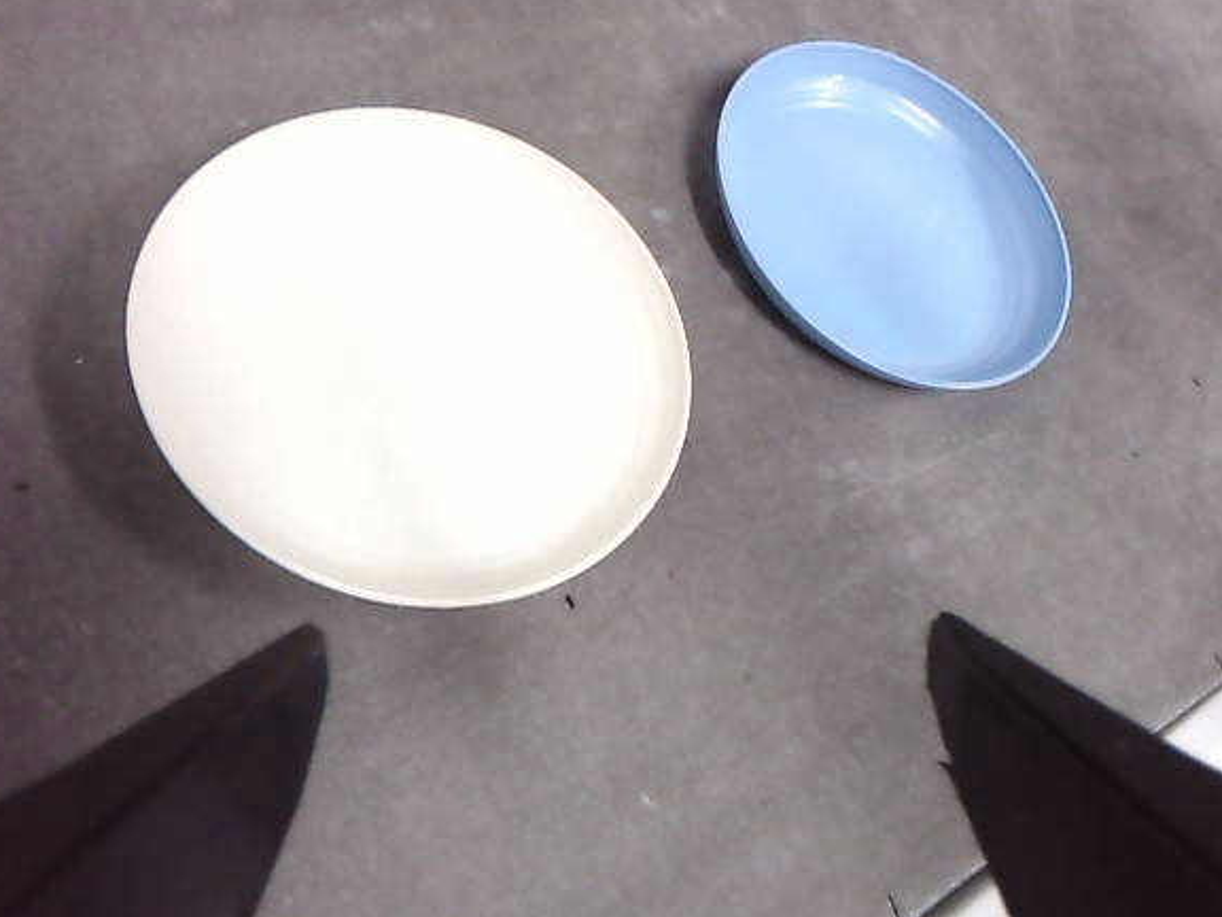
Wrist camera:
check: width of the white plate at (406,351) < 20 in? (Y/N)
Y
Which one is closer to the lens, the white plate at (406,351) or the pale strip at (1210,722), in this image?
The white plate
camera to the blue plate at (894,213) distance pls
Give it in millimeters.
505 mm
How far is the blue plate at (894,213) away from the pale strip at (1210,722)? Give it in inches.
11.2 in
